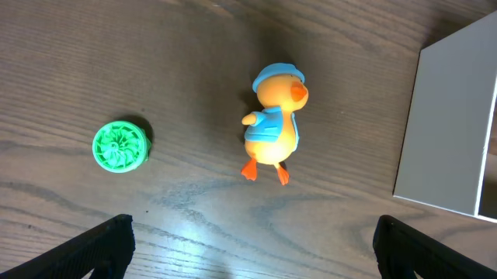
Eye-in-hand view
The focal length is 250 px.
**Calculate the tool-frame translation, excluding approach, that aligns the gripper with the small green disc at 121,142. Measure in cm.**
The in-plane displacement from the gripper axis to the small green disc at 121,142 amounts to 12.8 centimetres left and 4.0 centimetres down.

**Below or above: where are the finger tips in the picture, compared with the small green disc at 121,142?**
In the picture, the finger tips are below the small green disc at 121,142.

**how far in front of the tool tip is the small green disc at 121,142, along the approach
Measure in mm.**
It's 152 millimetres.

